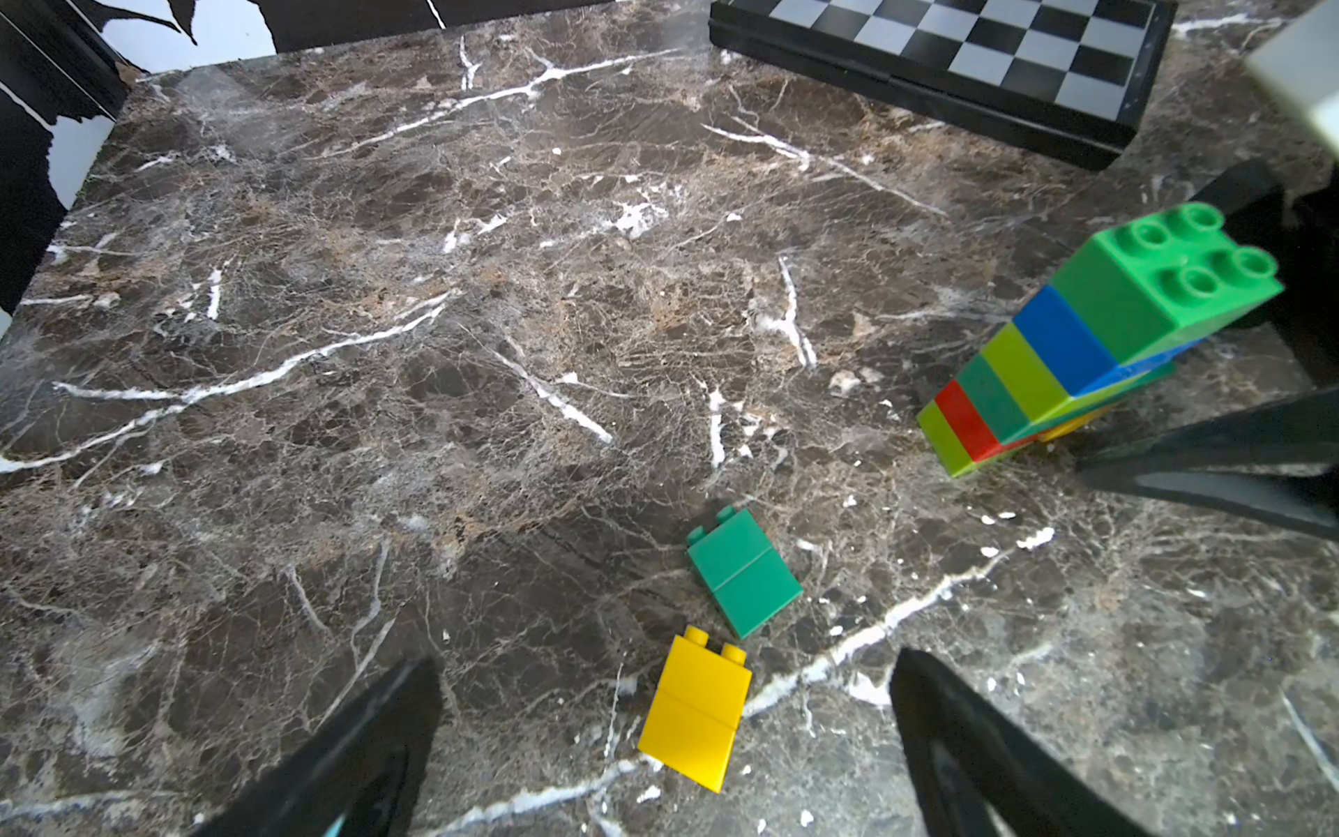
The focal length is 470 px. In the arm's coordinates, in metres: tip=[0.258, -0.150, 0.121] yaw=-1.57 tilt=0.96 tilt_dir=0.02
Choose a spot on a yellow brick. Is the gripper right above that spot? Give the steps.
Yellow brick: at (692, 719)
Going straight down, the gripper lands at: (665, 671)
Error right in the picture ≈ 0.010 m
Error up in the picture ≈ -0.014 m
Picture right, in the arm's axes = (cos(yaw), sin(yaw)) = (cos(-1.57), sin(-1.57)) = (0.001, -1.000)
Picture up, in the arm's axes = (-sin(yaw), cos(yaw)) = (1.000, 0.001)
Move = error right × picture right + error up × picture up = 0.010 × (0.001, -1.000) + (-0.014) × (1.000, 0.001) = (-0.014, -0.010) m
Goal = tip + move = (0.258, -0.150) + (-0.014, -0.010) = (0.244, -0.160) m
Distance to move = √((-0.014)² + (-0.010)²) = 0.017 m
Lined up (within 0.02 m)? 0.017 < 0.02, so yes
